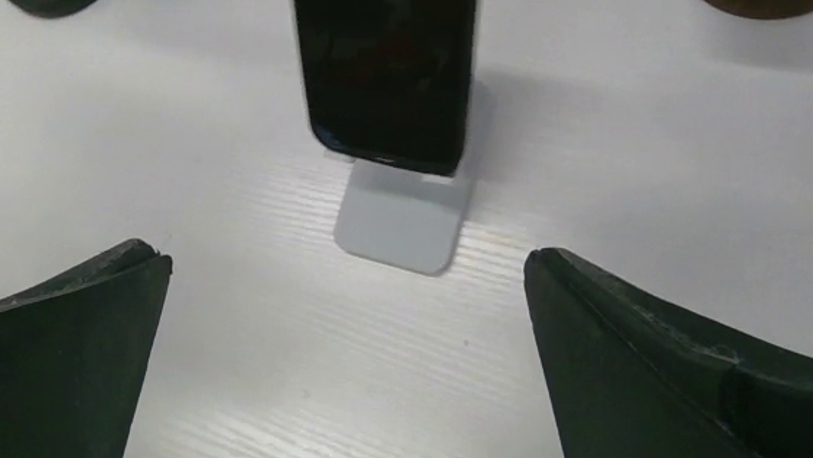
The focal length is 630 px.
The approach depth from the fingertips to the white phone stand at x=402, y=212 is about 13 cm.
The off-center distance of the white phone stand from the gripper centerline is 3 cm right.
